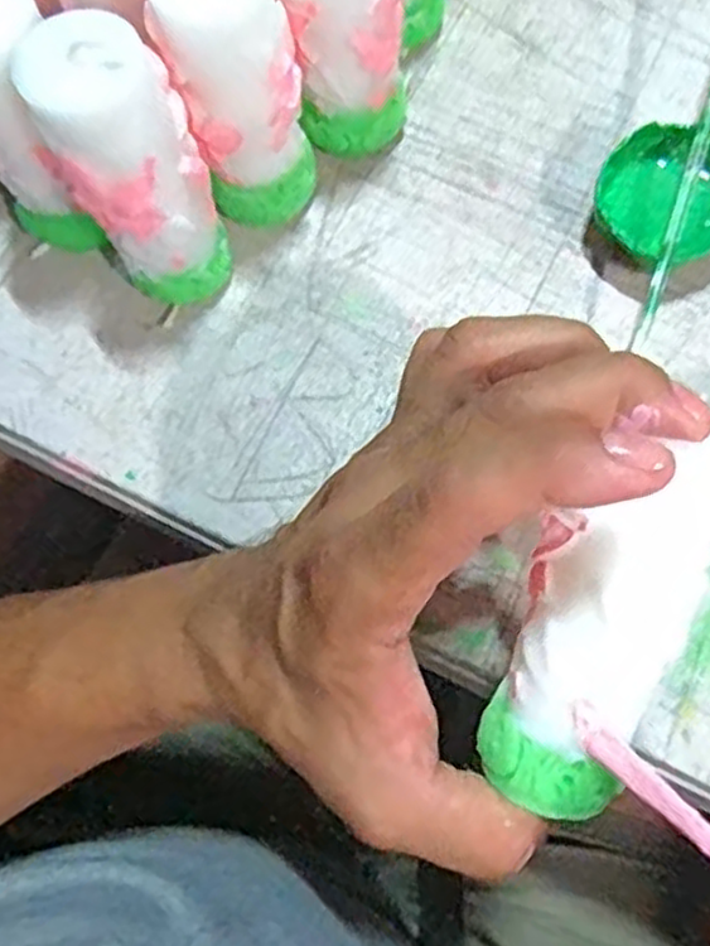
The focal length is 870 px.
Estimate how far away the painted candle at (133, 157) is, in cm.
28.9
